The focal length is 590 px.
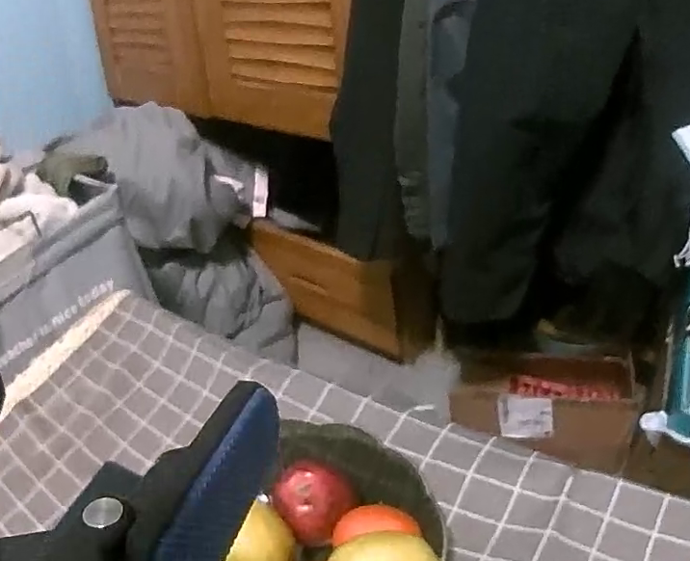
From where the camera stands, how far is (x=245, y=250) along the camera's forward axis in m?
1.14

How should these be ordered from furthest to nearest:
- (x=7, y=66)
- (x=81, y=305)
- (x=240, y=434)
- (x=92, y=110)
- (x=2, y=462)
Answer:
1. (x=92, y=110)
2. (x=7, y=66)
3. (x=81, y=305)
4. (x=2, y=462)
5. (x=240, y=434)

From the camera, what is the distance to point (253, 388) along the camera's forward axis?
0.368ft

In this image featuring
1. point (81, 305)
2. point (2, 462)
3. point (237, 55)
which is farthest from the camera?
point (237, 55)

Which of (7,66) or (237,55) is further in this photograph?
(7,66)

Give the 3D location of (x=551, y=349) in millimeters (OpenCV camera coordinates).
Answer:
(329, 114, 913)

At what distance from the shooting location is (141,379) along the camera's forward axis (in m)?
0.63

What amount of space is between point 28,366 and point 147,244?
34.7cm

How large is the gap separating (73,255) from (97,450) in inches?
9.53

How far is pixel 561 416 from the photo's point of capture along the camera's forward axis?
77.8 centimetres

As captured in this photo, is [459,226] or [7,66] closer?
[459,226]

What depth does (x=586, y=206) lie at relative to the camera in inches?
26.25

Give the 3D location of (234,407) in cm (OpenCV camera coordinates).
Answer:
(-2.1, 2.3, 10.7)

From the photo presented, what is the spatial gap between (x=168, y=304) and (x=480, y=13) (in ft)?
2.34

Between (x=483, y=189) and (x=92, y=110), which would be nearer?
(x=483, y=189)

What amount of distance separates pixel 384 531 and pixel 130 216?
73.0 cm

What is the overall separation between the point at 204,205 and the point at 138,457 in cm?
49.5

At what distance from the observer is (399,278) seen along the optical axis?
3.186 ft

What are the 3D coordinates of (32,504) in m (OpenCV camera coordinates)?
(-0.326, 0.223, 0.510)

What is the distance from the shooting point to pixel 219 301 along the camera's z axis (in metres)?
1.05

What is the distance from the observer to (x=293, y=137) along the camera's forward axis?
1.16 metres

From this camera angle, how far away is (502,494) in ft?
1.46

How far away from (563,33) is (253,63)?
54.2cm
